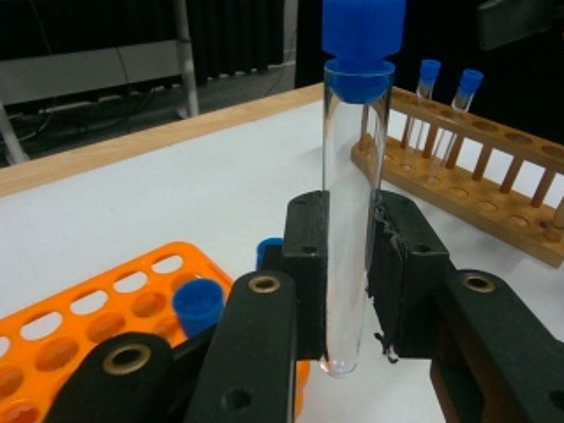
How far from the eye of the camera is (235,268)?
11.69 inches

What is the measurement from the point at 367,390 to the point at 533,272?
18.2 centimetres

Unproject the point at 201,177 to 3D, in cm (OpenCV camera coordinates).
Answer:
(-8.2, -3.5, 40.2)

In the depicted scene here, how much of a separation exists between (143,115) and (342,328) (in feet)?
6.895

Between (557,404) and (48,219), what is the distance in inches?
14.83

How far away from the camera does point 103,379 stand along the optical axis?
0.056 meters

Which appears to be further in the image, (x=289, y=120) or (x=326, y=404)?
(x=289, y=120)

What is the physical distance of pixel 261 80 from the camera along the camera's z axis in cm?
249.8

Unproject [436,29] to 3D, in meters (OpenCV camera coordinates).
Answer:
(0.422, -0.499, 1.012)

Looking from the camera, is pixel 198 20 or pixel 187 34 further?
pixel 198 20

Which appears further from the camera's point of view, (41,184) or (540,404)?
(41,184)

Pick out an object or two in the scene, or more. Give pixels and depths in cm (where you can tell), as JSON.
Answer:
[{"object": "orange tube rack", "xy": [71, 325], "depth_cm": 19.7}, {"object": "wooden tube rack", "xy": [503, 189], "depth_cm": 36.4}, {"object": "clear test tube", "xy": [349, 203]}]

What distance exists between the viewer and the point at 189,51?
1.740 meters

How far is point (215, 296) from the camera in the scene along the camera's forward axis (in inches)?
4.95

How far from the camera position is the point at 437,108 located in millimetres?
349

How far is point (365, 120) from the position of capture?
0.221 feet

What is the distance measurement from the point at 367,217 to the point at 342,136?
0.020 m

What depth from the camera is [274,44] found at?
2.575 m
